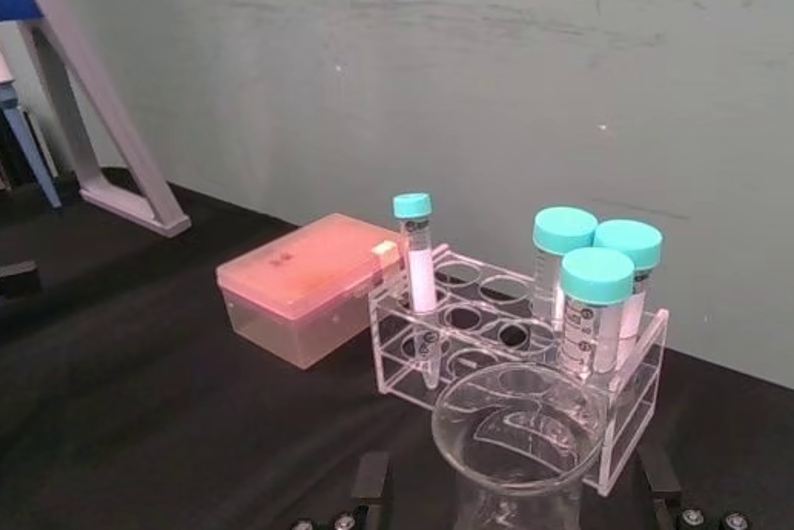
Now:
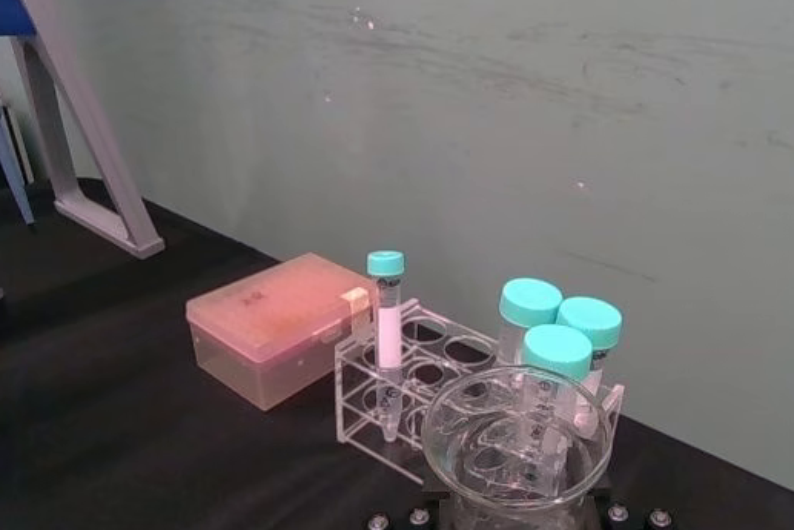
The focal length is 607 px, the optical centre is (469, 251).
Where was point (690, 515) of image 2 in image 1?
[744, 440]
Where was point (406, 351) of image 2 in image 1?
[440, 295]
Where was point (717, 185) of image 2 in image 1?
[747, 111]
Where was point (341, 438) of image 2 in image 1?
[383, 389]
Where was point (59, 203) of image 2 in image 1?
[84, 191]
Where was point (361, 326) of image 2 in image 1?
[392, 277]
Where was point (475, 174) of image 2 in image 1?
[494, 128]
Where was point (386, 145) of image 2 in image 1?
[401, 108]
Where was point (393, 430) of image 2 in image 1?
[435, 376]
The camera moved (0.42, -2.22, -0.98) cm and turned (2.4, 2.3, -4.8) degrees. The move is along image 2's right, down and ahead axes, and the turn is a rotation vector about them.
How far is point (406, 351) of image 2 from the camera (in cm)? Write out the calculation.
Same point in image 1: (440, 295)
Lens distortion: small
With the camera's turn undone = (440, 295) rotated by (-2.4, -2.3, 4.8) degrees = (411, 317)
Disparity in y = 317 - 351 = -34 px
Pixels from centre = 317 - 251 = 66 px
Depth = (focal length · move down - pixels from centre · move ahead) / disparity = (607 · (-2.22) - 66 · (-0.98)) / (-34) = (-1347.54 - (-64.68)) / (-34) = -1282.86 / (-34) = 37.7 cm
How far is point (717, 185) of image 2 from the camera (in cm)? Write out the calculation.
Same point in image 1: (747, 111)
Lens distortion: small
With the camera's turn undone = (747, 111) rotated by (-2.4, -2.3, 4.8) degrees = (725, 162)
Disparity in y = 162 - 185 = -23 px
Pixels from centre = 162 - 251 = -89 px
Depth = (focal length · move down - pixels from centre · move ahead) / disparity = (607 · (-2.22) - (-89) · (-0.98)) / (-23) = (-1347.54 - 87.22) / (-23) = -1434.76 / (-23) = 62.4 cm
